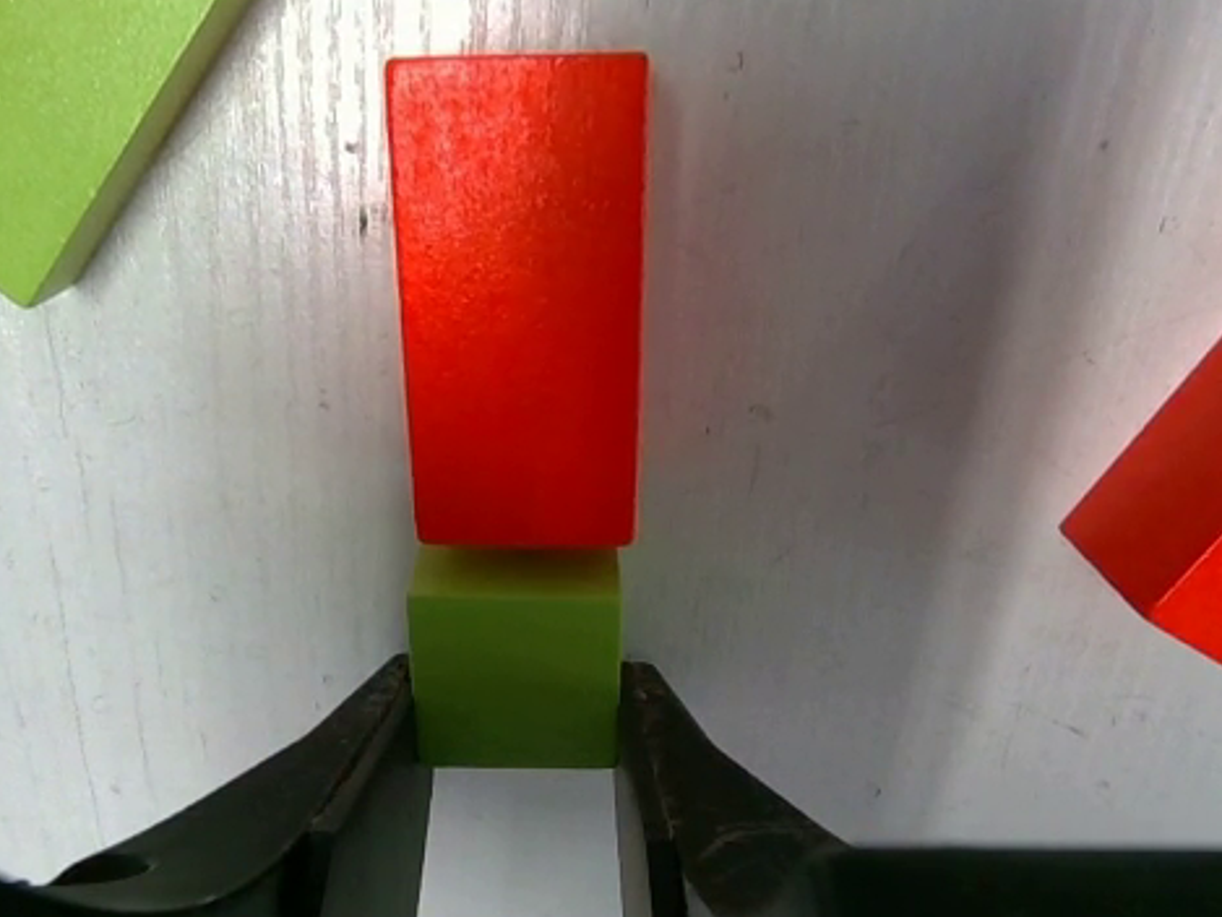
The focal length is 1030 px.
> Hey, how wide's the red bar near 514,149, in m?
About 0.024 meters.
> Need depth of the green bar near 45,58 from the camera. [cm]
About 10.4 centimeters.
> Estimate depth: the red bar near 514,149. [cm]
About 9.5 centimeters.
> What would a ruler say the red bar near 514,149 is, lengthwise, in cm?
About 4.9 centimeters.
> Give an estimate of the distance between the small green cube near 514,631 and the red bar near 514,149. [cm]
About 5.3 centimeters.
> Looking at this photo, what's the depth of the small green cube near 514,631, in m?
About 0.120 meters.
